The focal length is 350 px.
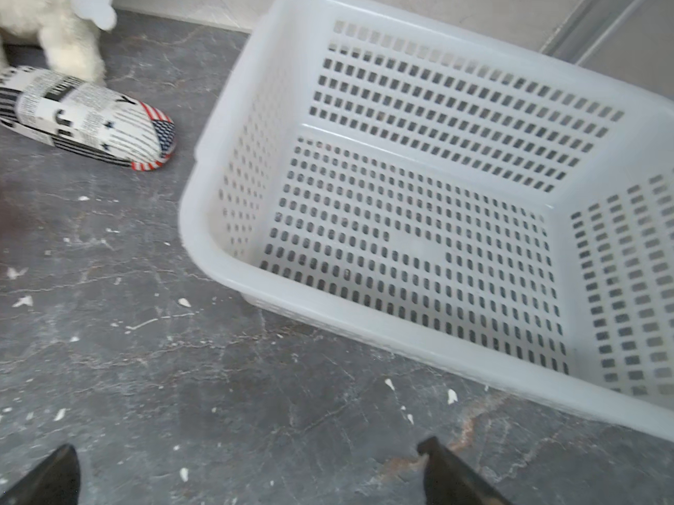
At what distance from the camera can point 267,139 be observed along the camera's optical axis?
26.0 centimetres

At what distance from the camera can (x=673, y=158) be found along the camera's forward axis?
1.132 feet

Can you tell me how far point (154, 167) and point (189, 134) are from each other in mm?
60

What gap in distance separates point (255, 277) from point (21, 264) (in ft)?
0.644

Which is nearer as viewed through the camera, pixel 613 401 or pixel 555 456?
pixel 613 401

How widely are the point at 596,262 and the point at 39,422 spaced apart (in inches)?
17.55

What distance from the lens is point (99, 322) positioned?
21.1cm

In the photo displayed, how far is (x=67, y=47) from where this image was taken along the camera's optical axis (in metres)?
0.264

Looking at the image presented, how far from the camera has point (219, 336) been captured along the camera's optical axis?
23.6 cm

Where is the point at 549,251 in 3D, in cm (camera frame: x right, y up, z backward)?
(18.6, 0.0, -37.1)

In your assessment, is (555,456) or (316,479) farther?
(555,456)

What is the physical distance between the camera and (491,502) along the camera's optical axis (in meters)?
0.078

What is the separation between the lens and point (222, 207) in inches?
7.30

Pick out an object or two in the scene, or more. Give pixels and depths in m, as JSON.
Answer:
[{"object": "white plastic basket", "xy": [479, 328], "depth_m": 0.309}]

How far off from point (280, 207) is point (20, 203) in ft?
0.687

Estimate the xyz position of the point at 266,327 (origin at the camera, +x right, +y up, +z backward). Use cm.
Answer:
(-5.3, -5.2, -25.1)

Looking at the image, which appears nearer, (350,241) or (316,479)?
(316,479)

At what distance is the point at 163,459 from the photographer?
19.0 centimetres
